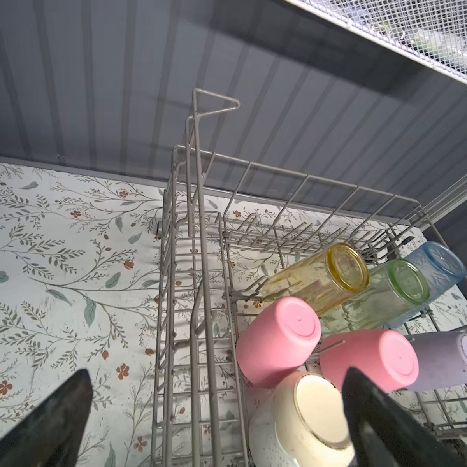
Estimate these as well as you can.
### If this photo were mirrored horizontally, which would appear on the right, the pink cup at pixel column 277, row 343 or the lilac tumbler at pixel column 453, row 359?
a. the lilac tumbler
b. the pink cup
b.

### Imagine showing someone this image flipped left-to-right; which object would they see farther left, the cream mug or the lilac tumbler?
a. the cream mug
b. the lilac tumbler
b.

